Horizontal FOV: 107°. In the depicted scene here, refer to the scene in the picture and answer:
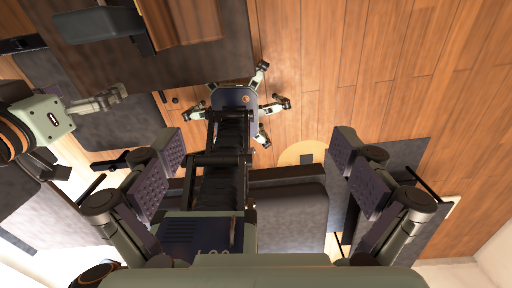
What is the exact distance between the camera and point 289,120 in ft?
5.44

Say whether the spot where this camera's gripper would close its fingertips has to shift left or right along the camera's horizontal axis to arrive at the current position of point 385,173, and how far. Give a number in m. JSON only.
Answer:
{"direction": "right", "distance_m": 0.063}

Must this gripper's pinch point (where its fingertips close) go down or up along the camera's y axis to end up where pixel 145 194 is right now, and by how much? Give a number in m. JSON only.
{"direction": "down", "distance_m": 0.028}

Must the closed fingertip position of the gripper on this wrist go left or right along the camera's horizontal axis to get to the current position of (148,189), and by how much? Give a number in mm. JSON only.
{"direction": "left", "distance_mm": 54}

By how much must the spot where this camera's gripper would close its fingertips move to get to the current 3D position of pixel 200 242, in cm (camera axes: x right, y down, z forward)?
(-13.5, 24.1, 32.2)

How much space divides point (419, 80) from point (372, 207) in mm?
1894

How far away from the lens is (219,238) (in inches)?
18.47

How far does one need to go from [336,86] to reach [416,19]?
0.60m

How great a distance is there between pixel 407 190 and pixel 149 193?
4.69 inches

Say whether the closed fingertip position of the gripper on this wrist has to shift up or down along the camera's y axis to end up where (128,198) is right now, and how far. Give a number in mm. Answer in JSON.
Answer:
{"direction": "down", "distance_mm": 28}

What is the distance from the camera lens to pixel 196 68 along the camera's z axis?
0.70m

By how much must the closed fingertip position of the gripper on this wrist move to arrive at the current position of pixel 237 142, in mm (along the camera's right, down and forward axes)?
(-92, -4, 806)

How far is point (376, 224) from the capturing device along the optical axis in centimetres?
7.2

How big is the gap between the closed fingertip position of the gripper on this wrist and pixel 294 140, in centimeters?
167.5

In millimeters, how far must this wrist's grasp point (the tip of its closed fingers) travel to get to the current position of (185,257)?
424

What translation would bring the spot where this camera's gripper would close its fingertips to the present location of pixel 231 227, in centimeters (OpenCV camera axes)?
(-6.1, 20.7, 32.7)

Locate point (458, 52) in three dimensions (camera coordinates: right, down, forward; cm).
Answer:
(143.5, -64.9, 135.7)

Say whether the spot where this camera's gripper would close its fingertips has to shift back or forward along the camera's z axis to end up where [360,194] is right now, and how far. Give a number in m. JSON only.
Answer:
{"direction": "back", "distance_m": 0.039}

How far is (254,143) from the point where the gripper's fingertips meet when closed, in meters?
1.66

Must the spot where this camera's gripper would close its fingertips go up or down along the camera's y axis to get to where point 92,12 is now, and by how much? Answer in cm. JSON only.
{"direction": "up", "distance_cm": 27.1}
